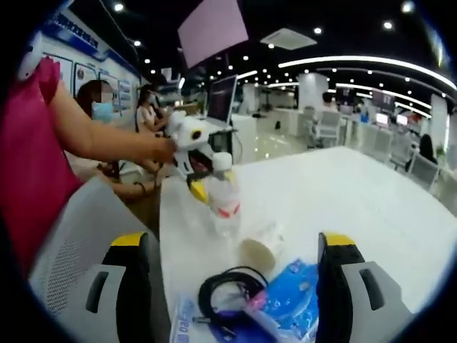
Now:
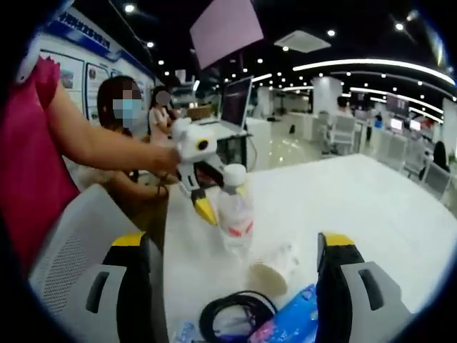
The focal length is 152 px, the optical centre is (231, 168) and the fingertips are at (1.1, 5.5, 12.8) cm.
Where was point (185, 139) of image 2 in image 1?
[181, 130]
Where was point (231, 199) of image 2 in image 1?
[220, 184]
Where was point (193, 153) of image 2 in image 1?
[187, 143]
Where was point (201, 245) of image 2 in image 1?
[194, 228]
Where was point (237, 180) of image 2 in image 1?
[224, 165]
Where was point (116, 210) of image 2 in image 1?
[117, 201]
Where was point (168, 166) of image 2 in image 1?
[166, 155]
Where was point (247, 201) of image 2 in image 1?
[235, 187]
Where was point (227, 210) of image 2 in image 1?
[216, 193]
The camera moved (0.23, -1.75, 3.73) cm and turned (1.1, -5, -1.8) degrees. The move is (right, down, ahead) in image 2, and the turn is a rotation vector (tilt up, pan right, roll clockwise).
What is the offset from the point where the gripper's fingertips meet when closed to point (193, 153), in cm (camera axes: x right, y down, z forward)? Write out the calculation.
In image 1: (187, 143)
Lens distortion: small
Corrected for the turn = (187, 143) rotated by (-1.1, 5, 1.8) degrees = (202, 145)
Parallax in x = 202 − 193 = 9 px, too small to triangulate
Estimated depth ≈ 26.8 cm
Right of the camera ≈ -7.0 cm
Down from the camera ≈ -2.7 cm
From the fingertips = (right, down, depth) − fingertips = (-7.0, -2.7, 26.8) − (1.1, 5.5, 12.8) = (-8.1, -8.2, 14.0) cm
Between the fingers? no
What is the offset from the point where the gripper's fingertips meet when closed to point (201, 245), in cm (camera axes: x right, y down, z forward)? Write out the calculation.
In image 1: (194, 228)
Lens distortion: too large to triangulate
Estimated depth ≈ 28.5 cm
Right of the camera ≈ -6.4 cm
Down from the camera ≈ 16.1 cm
From the fingertips = (right, down, depth) − fingertips = (-6.4, 16.1, 28.5) − (1.1, 5.5, 12.8) = (-7.5, 10.6, 15.7) cm
Between the fingers? no
